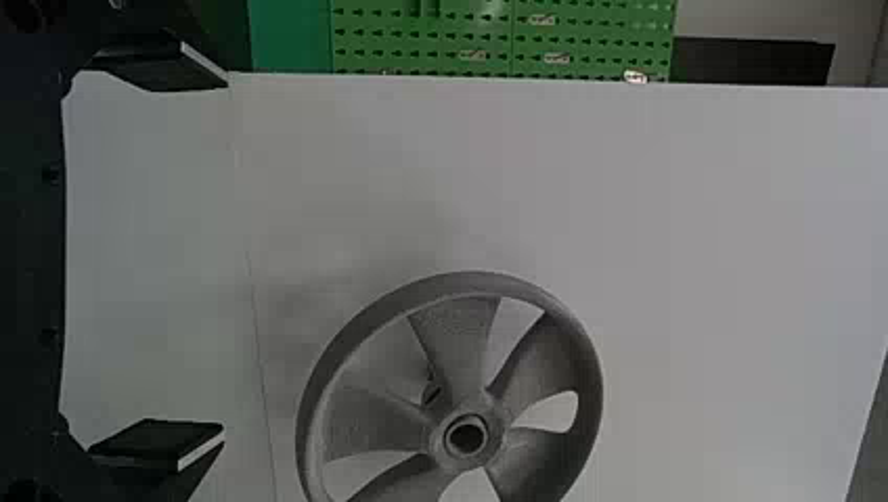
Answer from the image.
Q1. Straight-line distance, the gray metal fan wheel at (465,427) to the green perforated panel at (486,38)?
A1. about 43.3 inches

